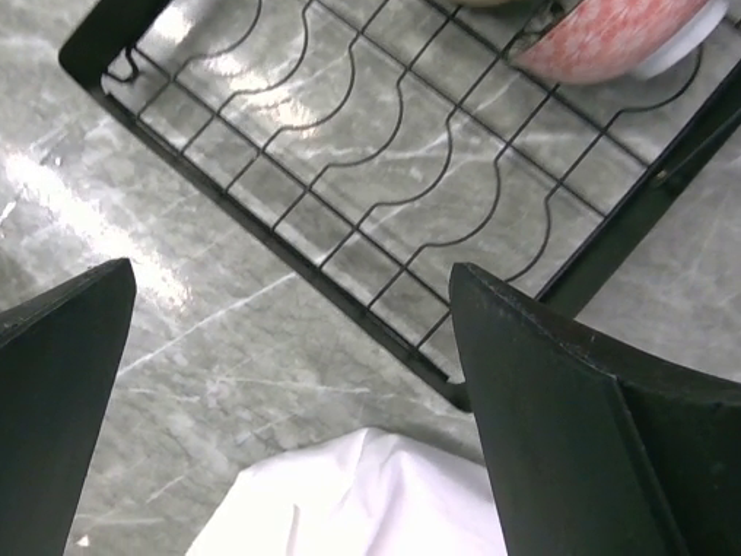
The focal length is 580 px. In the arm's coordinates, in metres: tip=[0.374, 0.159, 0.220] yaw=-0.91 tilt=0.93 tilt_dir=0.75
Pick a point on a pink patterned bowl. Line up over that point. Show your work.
Pink patterned bowl: pixel (639, 2)
Where the gripper would land: (342, 251)
Gap right in the image ~ 0.129 m
Gap up in the image ~ 0.105 m
Image right, in the arm's axes = (cos(yaw), sin(yaw)) = (cos(-0.91), sin(-0.91)) = (0.614, -0.790)
Image up, in the arm's axes = (-sin(yaw), cos(yaw)) = (0.790, 0.614)
Move = gap right * image right + gap up * image up = 0.129 * (0.614, -0.790) + 0.105 * (0.790, 0.614) = (0.162, -0.037) m
Goal = tip + move = (0.374, 0.159) + (0.162, -0.037) = (0.536, 0.122) m
Length of the move = sqrt(0.162**2 + (-0.037)**2) = 0.166 m
Lined up before moving (within 0.02 m)? 0.166 >= 0.02, so no
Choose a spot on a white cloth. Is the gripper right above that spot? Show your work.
White cloth: pixel (363, 493)
Where the gripper would land: (342, 251)
Gap right in the image ~ 0.014 m
Gap up in the image ~ -0.131 m
Image right, in the arm's axes = (cos(yaw), sin(yaw)) = (cos(-0.91), sin(-0.91)) = (0.614, -0.790)
Image up, in the arm's axes = (-sin(yaw), cos(yaw)) = (0.790, 0.614)
Move = gap right * image right + gap up * image up = 0.014 * (0.614, -0.790) + (-0.131) * (0.790, 0.614) = (-0.095, -0.091) m
Goal = tip + move = (0.374, 0.159) + (-0.095, -0.091) = (0.279, 0.068) m
Length of the move = sqrt((-0.095)**2 + (-0.091)**2) = 0.132 m
Lined up (within 0.02 m)? 0.132 >= 0.02, so no
